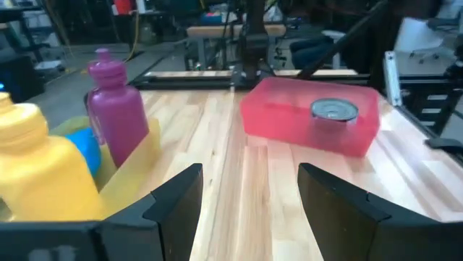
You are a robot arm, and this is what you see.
required lateral move for the pink bin near <280, 119>: right
forward distance from fingertips along the tool axis to the pink bin near <280, 119>: 34 centimetres
